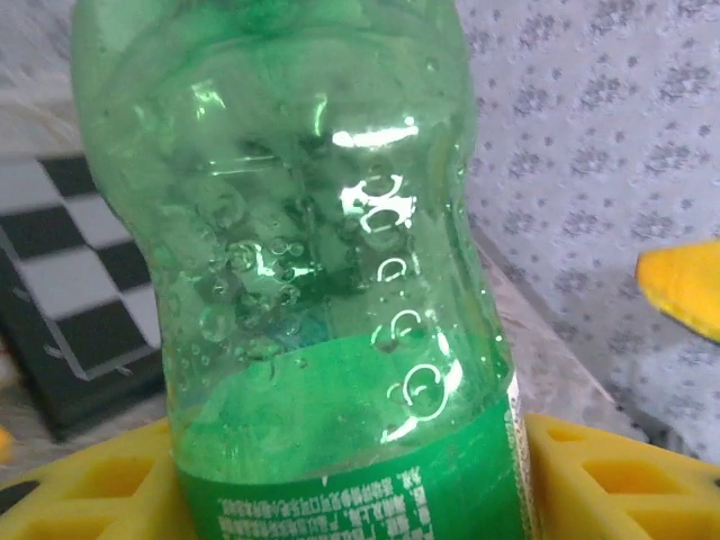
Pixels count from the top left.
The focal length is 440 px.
**Question:** Given pixel (581, 239) and pixel (414, 306), return the one closer to the camera.
**Answer:** pixel (414, 306)

**Question:** Is it pixel (600, 402) or pixel (204, 339) that's farther from the camera?
**Answer:** pixel (600, 402)

**Question:** quick q: pixel (195, 288) under 12cm from the cam?
**Answer:** yes

**Question:** distance from camera to pixel (605, 271) (centimetres)? Roughly is fine.
**Answer:** around 62cm

